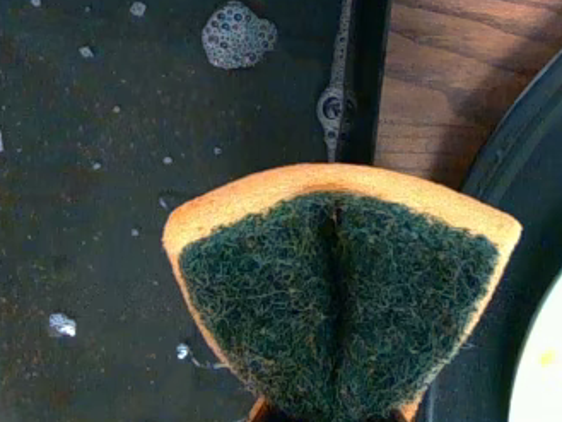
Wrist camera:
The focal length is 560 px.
What's the minimum gripper opening that fits around the sponge @ [340, 258], in cm? -> Approximately 4.5 centimeters.
Where along the depth axis is the sponge @ [340, 258], counting from the camera, in cm? -> Approximately 8.2 centimeters.
